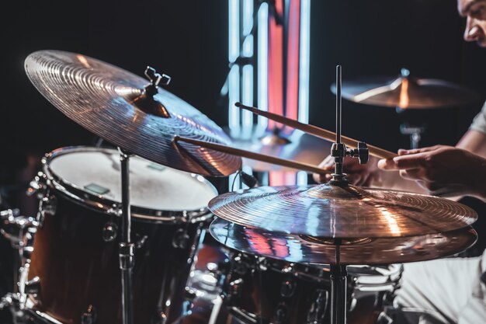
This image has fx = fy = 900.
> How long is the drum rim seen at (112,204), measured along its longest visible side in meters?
At its longest, the drum rim seen at (112,204) measures roughly 0.29 metres.
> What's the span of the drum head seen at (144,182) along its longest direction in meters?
The real-world length of the drum head seen at (144,182) comes to approximately 0.31 metres.
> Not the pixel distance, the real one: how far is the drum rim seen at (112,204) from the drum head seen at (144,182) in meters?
The Euclidean distance from the drum rim seen at (112,204) to the drum head seen at (144,182) measures 0.15 metres.
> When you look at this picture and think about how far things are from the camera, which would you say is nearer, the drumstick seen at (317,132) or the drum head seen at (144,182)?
In the comparison between the drumstick seen at (317,132) and the drum head seen at (144,182), the closer to the camera is the drumstick.
